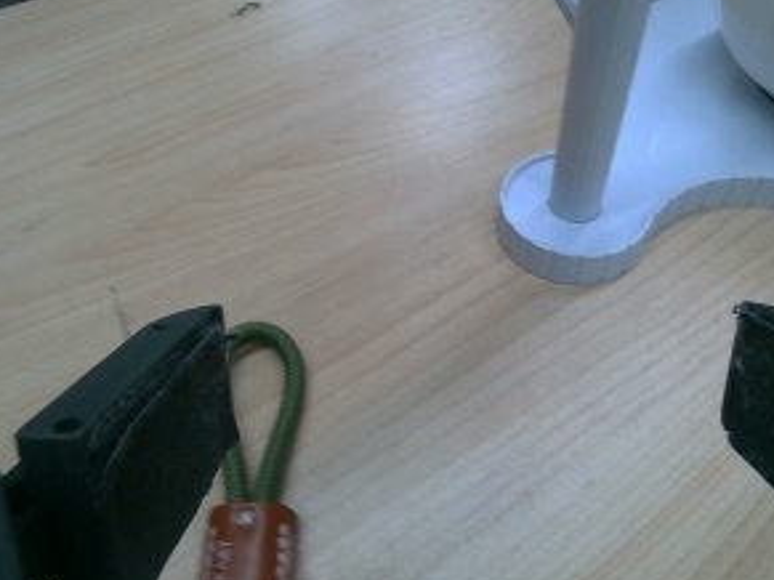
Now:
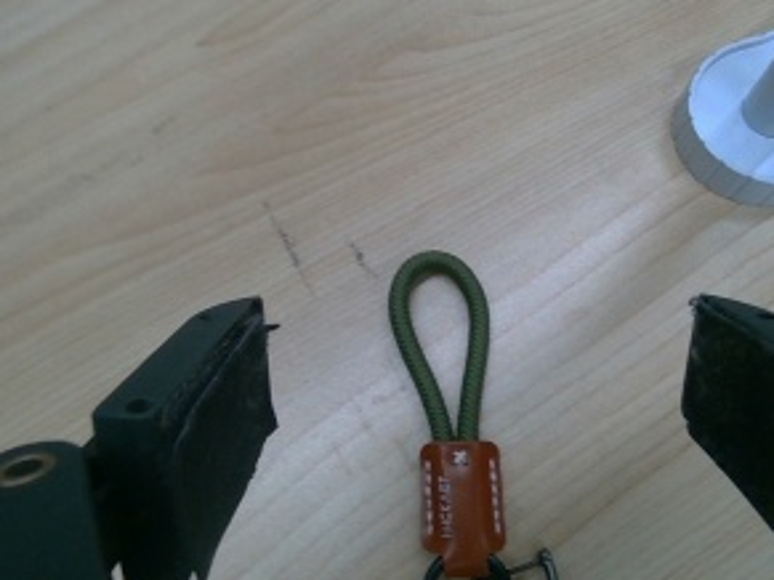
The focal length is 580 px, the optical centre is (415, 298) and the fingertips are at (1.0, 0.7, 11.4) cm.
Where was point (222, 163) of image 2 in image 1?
[79, 254]
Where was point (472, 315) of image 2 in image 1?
[287, 384]
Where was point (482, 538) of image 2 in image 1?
out of view
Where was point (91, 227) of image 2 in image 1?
out of view
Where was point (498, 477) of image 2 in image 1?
[292, 548]
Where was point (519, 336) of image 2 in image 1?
[336, 404]
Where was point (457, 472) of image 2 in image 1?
[240, 535]
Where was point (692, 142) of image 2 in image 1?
[504, 226]
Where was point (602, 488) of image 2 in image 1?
[409, 561]
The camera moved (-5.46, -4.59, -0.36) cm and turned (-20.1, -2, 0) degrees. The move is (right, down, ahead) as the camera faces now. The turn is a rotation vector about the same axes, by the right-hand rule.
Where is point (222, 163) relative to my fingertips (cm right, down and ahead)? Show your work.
Same point in image 1: (79, 254)
Lens distortion: small
With the camera's turn undone = (79, 254) rotated by (20.1, 2, 0) degrees = (76, 38)
Shift in x = 76 - 222 = -146 px
Pixels from centre = 76 - 415 = -339 px
Depth = (focal length · move right - pixels from centre · move ahead) / shift = (580 · (-5.46) - (-339) · (-0.36)) / (-146) = (-3166.8 - 122.04) / (-146) = -3288.84 / (-146) = 22.5 cm
Right of the camera = (x - centre x) · depth / focal length = (222 - 415) · 22.5 / 580 = -7.5 cm
Down from the camera = (y - centre y) · depth / focal length = (163 - 298) · 22.5 / 580 = -5.2 cm
Offset = (right, down, depth) - fingertips = (-7.5, -5.2, 22.5) - (1.0, 0.7, 11.4) = (-8.5, -5.9, 11.1) cm
Between the fingers? no
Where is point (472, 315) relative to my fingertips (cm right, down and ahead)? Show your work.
Same point in image 1: (287, 384)
Lens distortion: small
With the camera's turn undone = (287, 384) rotated by (20.1, 2, 0) degrees = (307, 178)
Shift in x = 307 - 472 = -165 px
Pixels from centre = 307 - 415 = -108 px
Depth = (focal length · move right - pixels from centre · move ahead) / shift = (580 · (-5.46) - (-108) · (-0.36)) / (-165) = (-3166.8 - 38.88) / (-165) = -3205.68 / (-165) = 19.4 cm
Right of the camera = (x - centre x) · depth / focal length = (472 - 415) · 19.4 / 580 = 1.9 cm
Down from the camera = (y - centre y) · depth / focal length = (315 - 298) · 19.4 / 580 = 0.6 cm
Offset = (right, down, depth) - fingertips = (1.9, 0.6, 19.4) - (1.0, 0.7, 11.4) = (0.9, -0.1, 8.0) cm
Between the fingers? no
